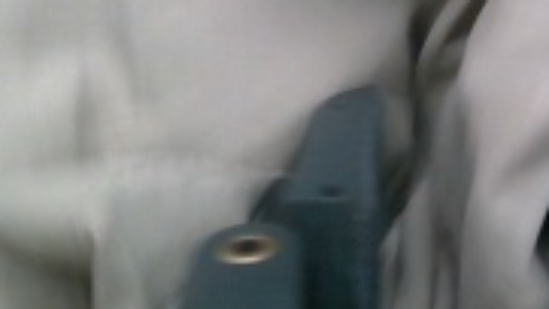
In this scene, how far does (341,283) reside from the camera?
0.252 feet

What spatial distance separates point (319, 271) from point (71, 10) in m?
0.066

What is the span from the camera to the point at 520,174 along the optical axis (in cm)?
8.4

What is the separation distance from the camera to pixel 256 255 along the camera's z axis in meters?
0.074

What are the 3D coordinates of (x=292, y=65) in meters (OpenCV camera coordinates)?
(0.003, -0.015, 0.109)

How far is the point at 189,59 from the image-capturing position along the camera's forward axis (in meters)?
0.109

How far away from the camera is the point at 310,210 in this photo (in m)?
0.077

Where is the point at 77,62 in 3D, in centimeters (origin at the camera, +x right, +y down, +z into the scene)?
(-3.0, -1.5, 11.1)

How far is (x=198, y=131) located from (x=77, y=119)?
19 mm

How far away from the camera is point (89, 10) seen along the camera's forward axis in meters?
0.115

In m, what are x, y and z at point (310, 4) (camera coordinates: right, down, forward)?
(0.007, -0.027, 0.118)

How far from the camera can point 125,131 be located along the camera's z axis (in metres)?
0.104

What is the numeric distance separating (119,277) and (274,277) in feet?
0.115

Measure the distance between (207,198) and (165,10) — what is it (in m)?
0.035

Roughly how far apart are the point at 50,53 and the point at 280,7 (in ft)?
0.124

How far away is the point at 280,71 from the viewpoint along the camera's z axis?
0.108 meters

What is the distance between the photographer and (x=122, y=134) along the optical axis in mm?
104
